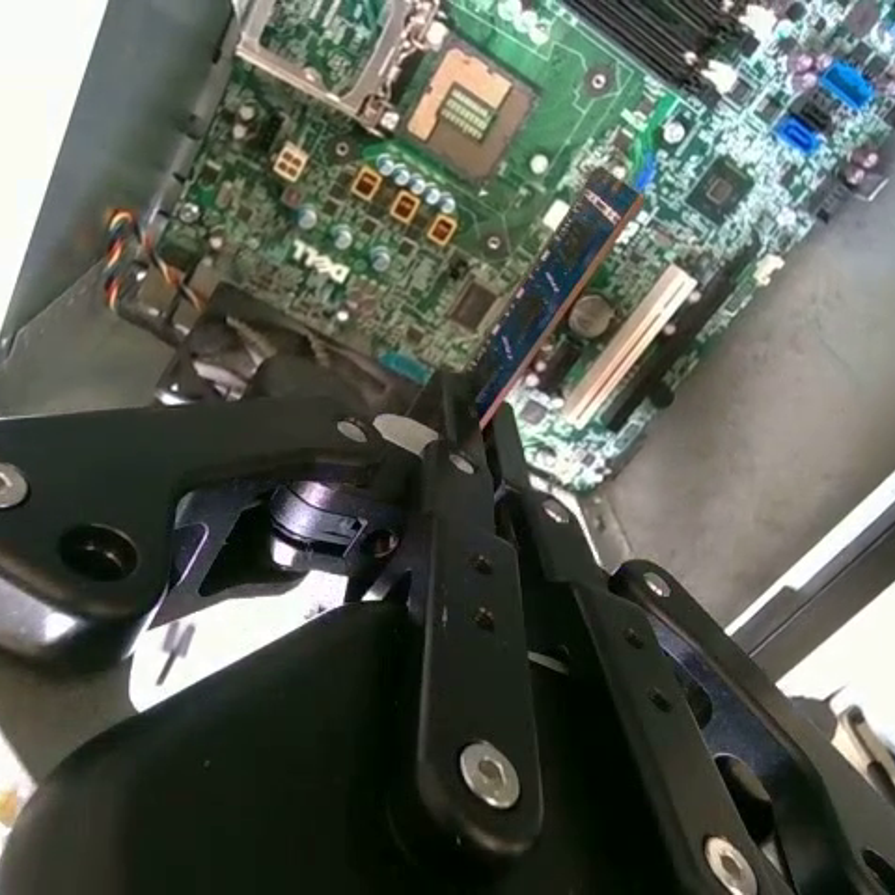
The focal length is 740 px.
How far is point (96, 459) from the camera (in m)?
0.080
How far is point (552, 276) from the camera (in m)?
0.152
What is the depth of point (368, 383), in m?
0.283
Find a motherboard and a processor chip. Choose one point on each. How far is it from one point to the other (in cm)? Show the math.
Motherboard: at (539, 196), depth ≈ 31.5 cm
Processor chip: at (468, 112), depth ≈ 29.5 cm
Offset across the image ≈ 4.1 cm
Depth offset = 31.5 - 29.5 = 2.0 cm
Straight-line distance = √(offset across the image² + depth offset²) = √(4.1² + 2.0²) = 4.6 cm
